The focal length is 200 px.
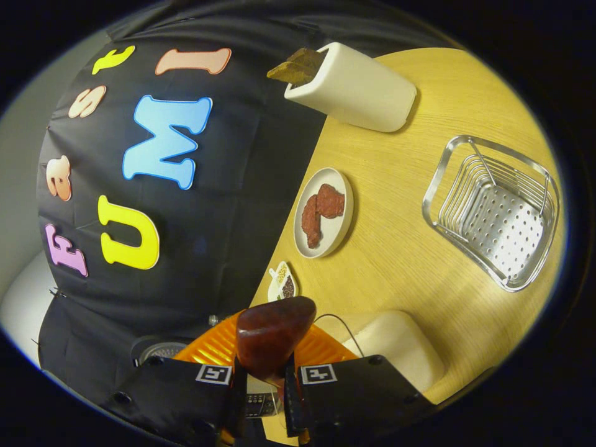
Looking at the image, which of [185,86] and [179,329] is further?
[179,329]

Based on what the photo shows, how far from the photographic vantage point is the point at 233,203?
2.044ft

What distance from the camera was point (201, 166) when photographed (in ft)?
1.803

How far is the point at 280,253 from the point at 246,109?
542 mm

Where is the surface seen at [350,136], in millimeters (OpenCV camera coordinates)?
(129, -227, 411)

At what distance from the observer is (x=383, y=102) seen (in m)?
0.214

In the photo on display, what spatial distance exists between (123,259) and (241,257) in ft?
1.621

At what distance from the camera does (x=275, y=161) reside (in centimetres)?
61.1

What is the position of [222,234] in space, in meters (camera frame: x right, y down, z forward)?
(-0.259, 0.042, 0.648)

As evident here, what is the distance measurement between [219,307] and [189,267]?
0.262 meters

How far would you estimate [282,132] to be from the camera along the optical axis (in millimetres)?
582

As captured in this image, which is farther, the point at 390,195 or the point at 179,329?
the point at 179,329

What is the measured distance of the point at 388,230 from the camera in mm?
273

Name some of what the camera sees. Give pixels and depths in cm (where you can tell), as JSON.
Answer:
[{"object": "plate", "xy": [323, 211], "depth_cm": 42.4}, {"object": "wire basket", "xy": [491, 211]}, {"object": "bench", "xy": [401, 248], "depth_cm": 24.2}, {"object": "holder", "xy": [357, 87]}]

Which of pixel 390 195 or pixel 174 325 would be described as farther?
pixel 174 325

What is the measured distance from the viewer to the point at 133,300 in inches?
23.38

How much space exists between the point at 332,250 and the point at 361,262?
71mm

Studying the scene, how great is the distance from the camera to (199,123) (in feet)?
1.627
